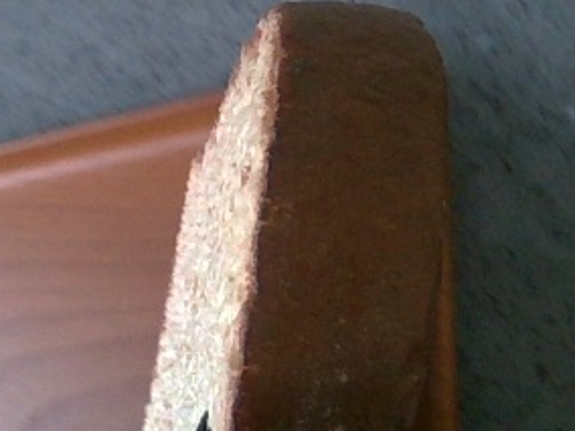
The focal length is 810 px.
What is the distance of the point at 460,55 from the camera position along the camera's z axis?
21.0cm

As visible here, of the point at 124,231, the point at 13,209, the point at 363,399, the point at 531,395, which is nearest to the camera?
the point at 363,399

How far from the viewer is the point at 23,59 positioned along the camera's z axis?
0.30 m

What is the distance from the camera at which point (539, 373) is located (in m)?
0.18

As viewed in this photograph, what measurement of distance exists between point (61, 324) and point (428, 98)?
0.19m

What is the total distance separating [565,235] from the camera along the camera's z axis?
185 mm

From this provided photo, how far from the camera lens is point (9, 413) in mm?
251

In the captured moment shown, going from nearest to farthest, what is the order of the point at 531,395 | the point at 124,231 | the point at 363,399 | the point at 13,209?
the point at 363,399, the point at 531,395, the point at 124,231, the point at 13,209

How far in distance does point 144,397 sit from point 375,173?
16.3 centimetres

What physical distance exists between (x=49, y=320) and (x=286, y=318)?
0.20 metres

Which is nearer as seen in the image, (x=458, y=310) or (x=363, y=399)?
(x=363, y=399)

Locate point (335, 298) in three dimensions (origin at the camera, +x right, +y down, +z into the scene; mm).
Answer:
(4, 8, 76)

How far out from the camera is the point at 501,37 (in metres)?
0.21

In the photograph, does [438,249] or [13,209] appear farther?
[13,209]

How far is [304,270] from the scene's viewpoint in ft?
0.25

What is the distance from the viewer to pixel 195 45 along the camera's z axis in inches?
10.14

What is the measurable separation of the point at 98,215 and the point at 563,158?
14.0cm

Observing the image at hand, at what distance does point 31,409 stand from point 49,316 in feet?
0.10

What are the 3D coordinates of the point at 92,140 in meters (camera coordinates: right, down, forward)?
(-0.063, -0.024, 0.256)

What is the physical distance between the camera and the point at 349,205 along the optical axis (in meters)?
0.08

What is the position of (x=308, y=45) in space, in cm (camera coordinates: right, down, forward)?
(0.2, -1.7, 8.3)

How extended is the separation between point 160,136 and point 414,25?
166 millimetres
